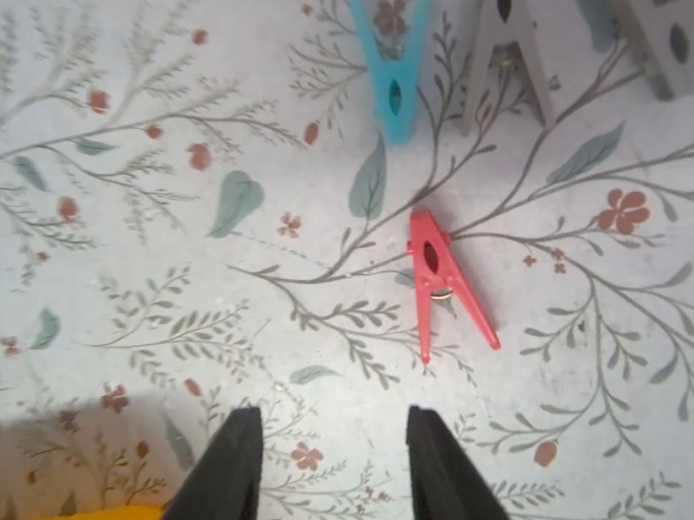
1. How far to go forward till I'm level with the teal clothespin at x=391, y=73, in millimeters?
About 86 mm.
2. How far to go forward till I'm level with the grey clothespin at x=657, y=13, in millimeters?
About 73 mm.
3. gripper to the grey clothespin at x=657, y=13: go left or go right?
Right.
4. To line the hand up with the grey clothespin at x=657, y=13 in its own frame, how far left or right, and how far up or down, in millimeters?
Right: 98 mm; up: 81 mm.
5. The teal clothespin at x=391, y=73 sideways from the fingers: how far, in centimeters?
Right: 2.0 cm.
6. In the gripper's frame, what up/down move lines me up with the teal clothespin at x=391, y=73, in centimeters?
Up: 6.2 cm.
